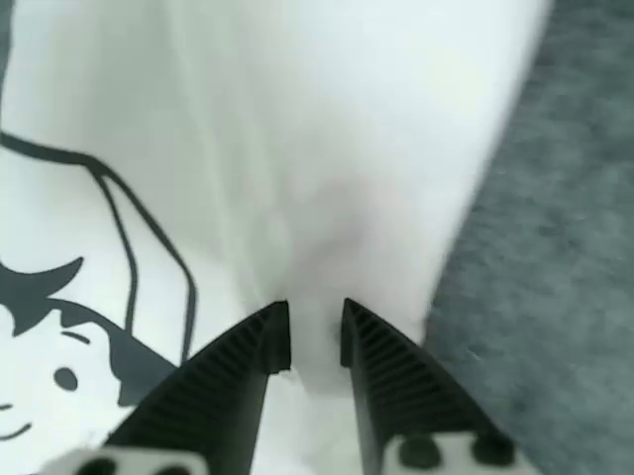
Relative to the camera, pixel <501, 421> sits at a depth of 15.8 cm.
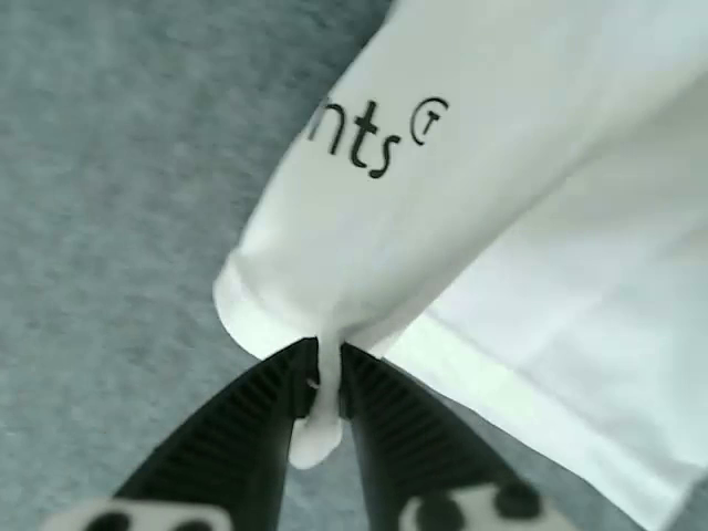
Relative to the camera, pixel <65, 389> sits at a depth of 27.6 cm.
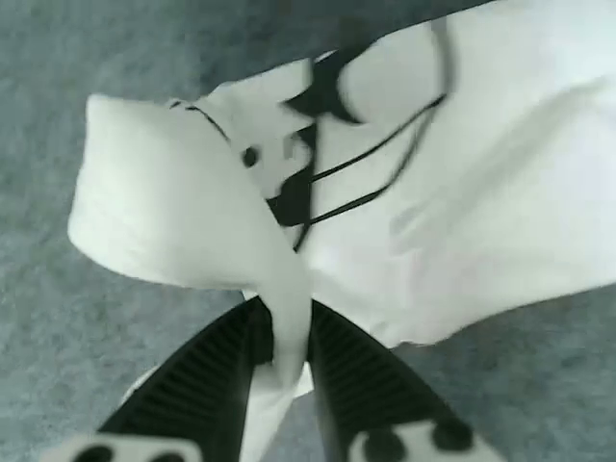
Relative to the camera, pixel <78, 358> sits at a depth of 23.1 cm.
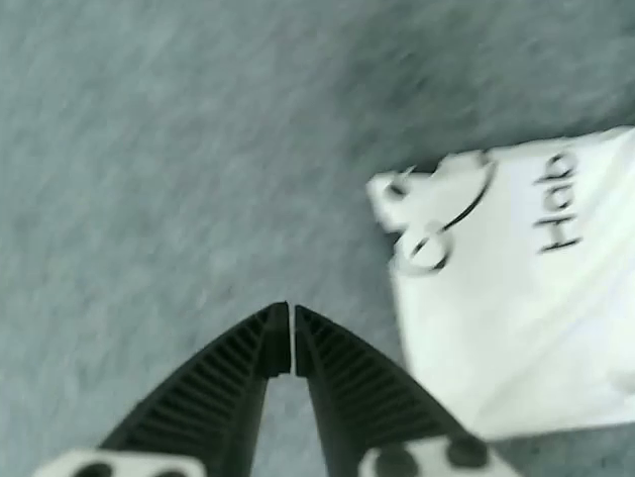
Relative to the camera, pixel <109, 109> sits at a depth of 26.9 cm.
